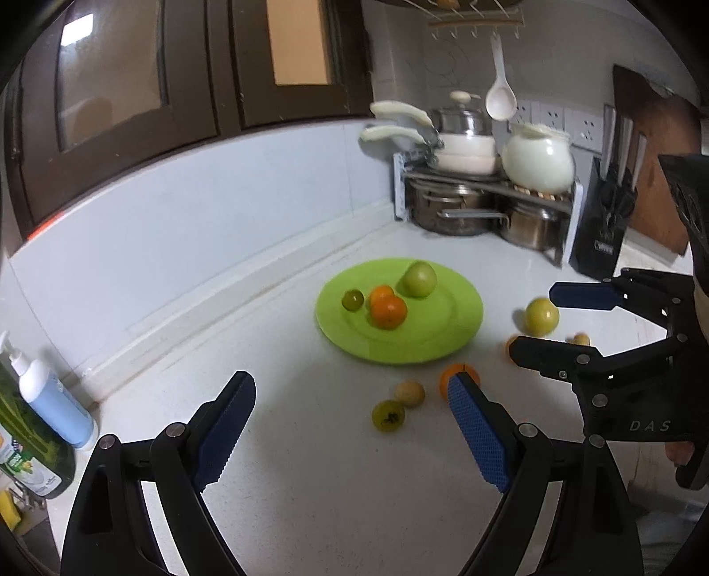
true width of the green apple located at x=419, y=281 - 5 cm
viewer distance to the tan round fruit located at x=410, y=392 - 24 cm
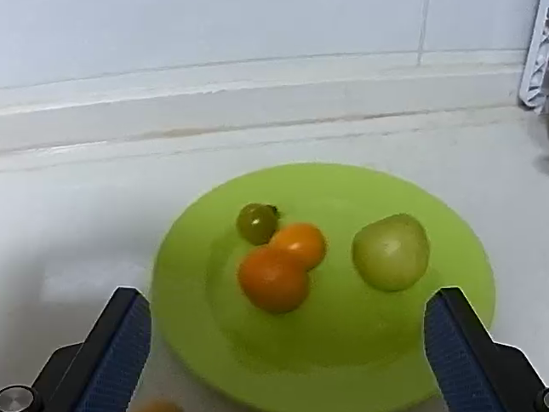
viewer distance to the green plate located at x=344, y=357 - 29 cm
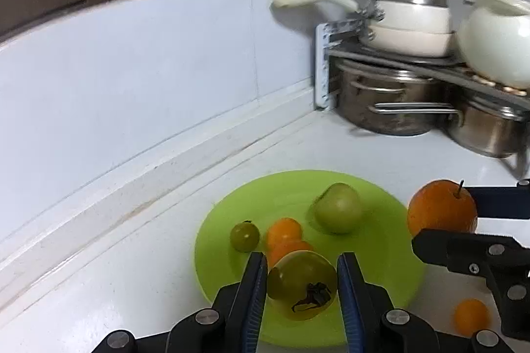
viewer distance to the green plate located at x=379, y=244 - 29 cm
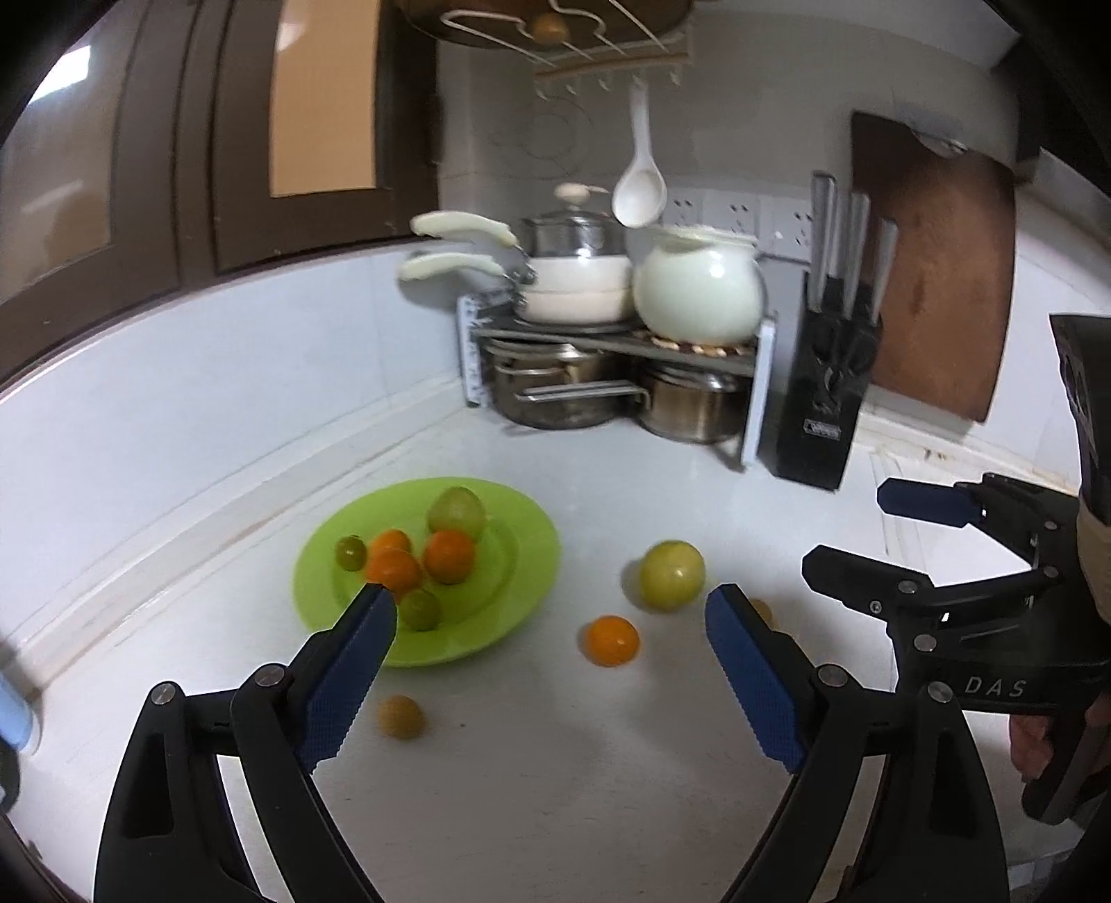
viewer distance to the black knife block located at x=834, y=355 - 34 cm
